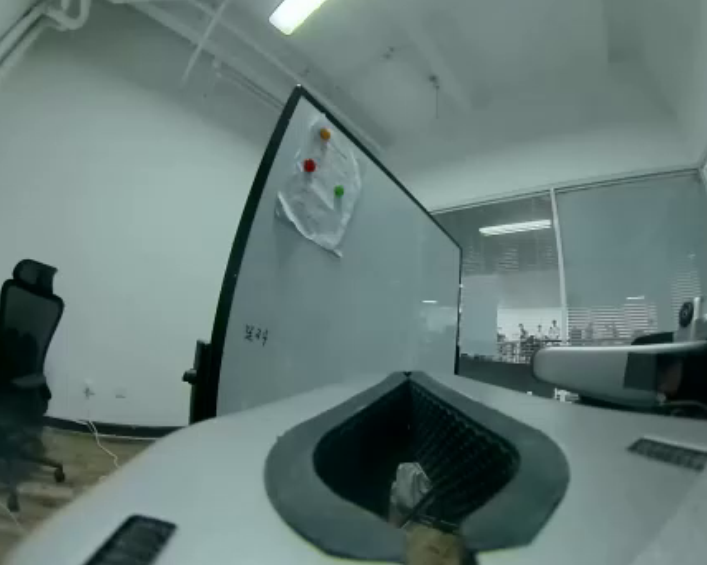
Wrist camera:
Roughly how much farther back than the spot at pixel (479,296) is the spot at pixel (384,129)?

about 0.90 m

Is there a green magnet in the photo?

Yes, there is a green magnet.

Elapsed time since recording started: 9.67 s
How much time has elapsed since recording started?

9.67 seconds have elapsed since recording started.

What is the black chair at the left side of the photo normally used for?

It is normally used for sitting on, such as at a desk.

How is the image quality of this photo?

Somewhat soft, with a cool greenish tint.

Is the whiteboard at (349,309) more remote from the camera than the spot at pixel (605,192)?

no

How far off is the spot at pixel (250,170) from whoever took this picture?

about 2.10 m

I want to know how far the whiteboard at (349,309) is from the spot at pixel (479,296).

about 1.53 m

